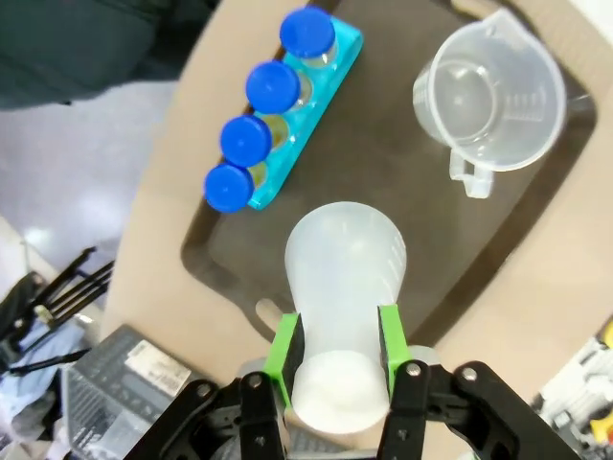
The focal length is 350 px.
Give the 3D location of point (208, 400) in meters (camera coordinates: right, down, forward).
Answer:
(-0.031, 0.050, 0.096)

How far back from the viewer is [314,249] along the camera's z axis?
0.198 meters

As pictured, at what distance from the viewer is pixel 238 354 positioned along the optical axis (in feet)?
1.425

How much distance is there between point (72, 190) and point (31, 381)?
1.043 m

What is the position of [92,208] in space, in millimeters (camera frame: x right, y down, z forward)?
(-1081, -137, 1501)

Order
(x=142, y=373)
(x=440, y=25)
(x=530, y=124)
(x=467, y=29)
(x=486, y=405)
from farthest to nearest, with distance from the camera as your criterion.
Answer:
(x=142, y=373) → (x=440, y=25) → (x=530, y=124) → (x=467, y=29) → (x=486, y=405)

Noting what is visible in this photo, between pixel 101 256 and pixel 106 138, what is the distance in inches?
24.51

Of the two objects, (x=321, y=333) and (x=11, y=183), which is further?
(x=11, y=183)

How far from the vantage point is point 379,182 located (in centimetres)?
32.2

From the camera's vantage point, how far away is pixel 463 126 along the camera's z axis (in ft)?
0.949

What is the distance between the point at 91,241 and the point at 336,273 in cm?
180.8

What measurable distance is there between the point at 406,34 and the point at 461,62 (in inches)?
2.21

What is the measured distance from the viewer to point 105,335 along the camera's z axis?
0.476 meters

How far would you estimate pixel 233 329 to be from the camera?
420 mm

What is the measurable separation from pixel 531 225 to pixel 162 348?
0.491m

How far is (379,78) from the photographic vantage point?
289mm

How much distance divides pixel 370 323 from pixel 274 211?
0.225 m

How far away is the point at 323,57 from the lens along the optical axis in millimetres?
228

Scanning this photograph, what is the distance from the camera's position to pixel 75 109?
1.336 metres

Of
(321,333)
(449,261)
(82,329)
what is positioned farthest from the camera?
(82,329)

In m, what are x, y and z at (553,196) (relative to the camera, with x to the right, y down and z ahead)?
(0.231, -0.037, 0.272)

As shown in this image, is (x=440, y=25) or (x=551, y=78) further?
(x=440, y=25)

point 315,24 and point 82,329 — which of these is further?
point 82,329
